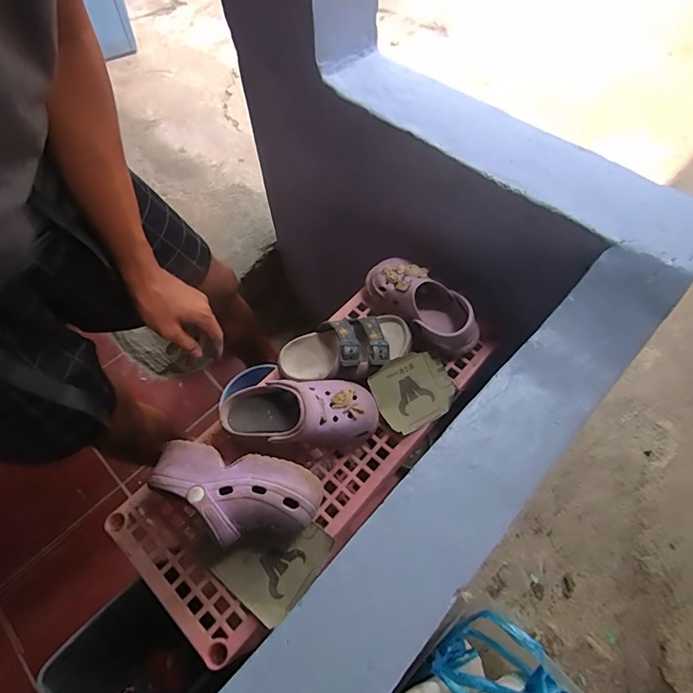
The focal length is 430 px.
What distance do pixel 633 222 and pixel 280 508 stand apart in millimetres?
494

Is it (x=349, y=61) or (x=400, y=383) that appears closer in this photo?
(x=400, y=383)

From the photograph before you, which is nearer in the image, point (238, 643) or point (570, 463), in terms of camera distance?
point (238, 643)

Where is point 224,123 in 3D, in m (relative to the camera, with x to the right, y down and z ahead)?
(-0.444, -0.807, 1.572)

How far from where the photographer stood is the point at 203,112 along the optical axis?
1631 millimetres

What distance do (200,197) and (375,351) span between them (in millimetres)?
999

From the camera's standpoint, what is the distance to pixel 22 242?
1.297 ft

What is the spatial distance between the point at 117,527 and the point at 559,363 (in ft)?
1.791

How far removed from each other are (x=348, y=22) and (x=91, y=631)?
1031mm

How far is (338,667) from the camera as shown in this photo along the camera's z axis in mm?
341

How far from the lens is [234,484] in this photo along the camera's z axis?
0.470m

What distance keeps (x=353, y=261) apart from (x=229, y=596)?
2.269 feet

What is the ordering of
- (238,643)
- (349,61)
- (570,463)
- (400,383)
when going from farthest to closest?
1. (570,463)
2. (349,61)
3. (400,383)
4. (238,643)

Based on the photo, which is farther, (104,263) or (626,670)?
(626,670)

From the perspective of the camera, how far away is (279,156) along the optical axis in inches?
37.18

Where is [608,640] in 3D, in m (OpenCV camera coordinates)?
(0.389, 0.435, 0.643)

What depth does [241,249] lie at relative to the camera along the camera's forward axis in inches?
48.18

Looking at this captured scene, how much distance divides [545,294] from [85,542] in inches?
42.45

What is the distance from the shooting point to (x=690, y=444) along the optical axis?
77.5 cm

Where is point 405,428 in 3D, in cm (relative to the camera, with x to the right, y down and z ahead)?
(7.8, 10.8, 57.0)

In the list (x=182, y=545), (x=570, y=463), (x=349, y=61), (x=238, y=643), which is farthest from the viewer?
(x=570, y=463)

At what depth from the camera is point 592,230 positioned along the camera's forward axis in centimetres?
48.4

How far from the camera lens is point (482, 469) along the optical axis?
0.422 meters
